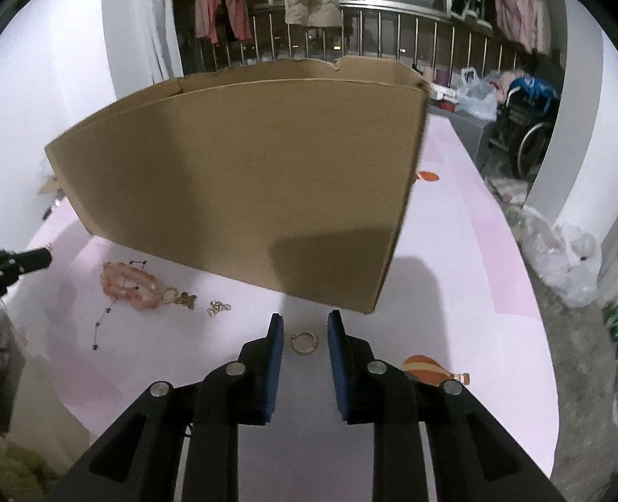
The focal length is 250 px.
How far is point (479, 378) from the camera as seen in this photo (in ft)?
0.329

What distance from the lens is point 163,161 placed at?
3.65 inches

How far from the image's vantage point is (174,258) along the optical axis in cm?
16.1

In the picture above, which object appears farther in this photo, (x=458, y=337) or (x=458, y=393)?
(x=458, y=337)

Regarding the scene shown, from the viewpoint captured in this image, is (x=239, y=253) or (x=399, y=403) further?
(x=239, y=253)

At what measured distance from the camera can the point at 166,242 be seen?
0.147 m

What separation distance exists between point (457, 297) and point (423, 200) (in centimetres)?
10.2

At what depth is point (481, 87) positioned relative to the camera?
0.747 m

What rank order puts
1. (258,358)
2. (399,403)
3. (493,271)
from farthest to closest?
(493,271) → (258,358) → (399,403)

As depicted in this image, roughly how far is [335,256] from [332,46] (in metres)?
2.272

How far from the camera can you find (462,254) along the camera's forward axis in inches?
6.39

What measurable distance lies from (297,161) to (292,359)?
9.3 centimetres

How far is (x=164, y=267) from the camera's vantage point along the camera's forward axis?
0.534 ft

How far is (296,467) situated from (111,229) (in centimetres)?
21.8

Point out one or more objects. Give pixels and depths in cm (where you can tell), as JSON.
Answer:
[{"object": "gold ring", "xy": [304, 342]}, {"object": "gold butterfly charm", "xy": [187, 299], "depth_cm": 14.4}]

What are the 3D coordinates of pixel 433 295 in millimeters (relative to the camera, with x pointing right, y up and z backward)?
(77, -27, -140)

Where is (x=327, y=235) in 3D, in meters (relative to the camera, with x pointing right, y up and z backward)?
(0.007, 0.006, -0.099)

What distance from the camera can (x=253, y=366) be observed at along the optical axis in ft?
0.258
